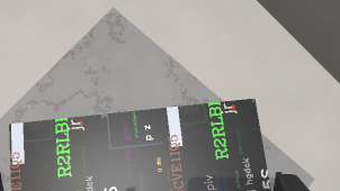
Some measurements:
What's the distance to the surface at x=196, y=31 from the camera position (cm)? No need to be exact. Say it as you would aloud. forty-seven centimetres
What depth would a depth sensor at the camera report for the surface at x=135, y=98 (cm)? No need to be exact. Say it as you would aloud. forty-four centimetres
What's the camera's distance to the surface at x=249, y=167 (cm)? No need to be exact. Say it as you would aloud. forty-one centimetres
